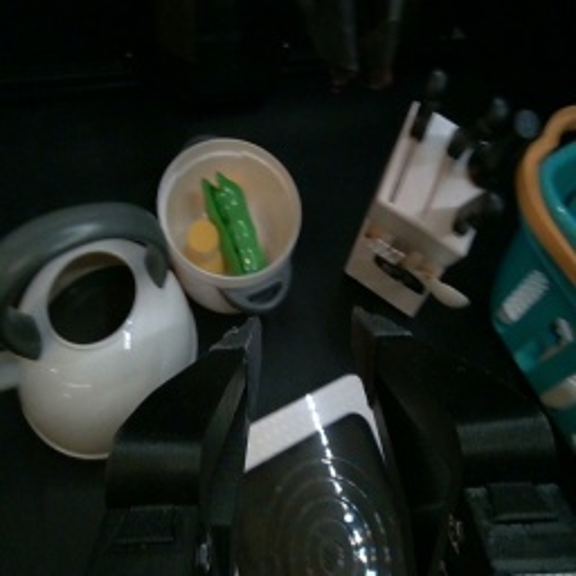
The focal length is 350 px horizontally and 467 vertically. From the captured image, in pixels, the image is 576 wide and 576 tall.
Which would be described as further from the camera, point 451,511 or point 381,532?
point 381,532

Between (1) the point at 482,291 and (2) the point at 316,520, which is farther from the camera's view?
(1) the point at 482,291

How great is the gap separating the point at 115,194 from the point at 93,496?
22.5 centimetres

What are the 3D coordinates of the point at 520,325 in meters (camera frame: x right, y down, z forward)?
(0.215, 0.025, 0.323)

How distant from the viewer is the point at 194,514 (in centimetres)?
7.0

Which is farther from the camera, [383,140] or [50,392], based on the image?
[383,140]

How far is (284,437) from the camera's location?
255mm

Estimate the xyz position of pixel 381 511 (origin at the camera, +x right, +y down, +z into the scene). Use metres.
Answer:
(0.066, 0.118, 0.249)

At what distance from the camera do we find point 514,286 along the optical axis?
12.67 inches

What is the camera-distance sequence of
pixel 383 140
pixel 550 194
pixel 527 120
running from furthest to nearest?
pixel 383 140
pixel 550 194
pixel 527 120

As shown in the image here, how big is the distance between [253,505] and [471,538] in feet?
0.64

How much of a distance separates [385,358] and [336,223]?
0.30 m

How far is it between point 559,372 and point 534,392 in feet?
0.14

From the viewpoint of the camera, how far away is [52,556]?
0.22 m

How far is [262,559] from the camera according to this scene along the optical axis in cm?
22.6

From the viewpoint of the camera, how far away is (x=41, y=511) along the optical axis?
0.764ft

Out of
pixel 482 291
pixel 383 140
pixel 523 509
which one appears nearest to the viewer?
pixel 523 509

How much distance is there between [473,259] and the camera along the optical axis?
40.9cm

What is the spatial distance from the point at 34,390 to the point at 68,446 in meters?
0.04

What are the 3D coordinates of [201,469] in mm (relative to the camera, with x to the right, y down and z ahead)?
(-17, 27, 71)

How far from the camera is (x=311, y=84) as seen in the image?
1.715 ft

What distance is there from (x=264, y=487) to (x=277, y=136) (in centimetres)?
32.6

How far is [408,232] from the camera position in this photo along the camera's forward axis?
0.28 meters
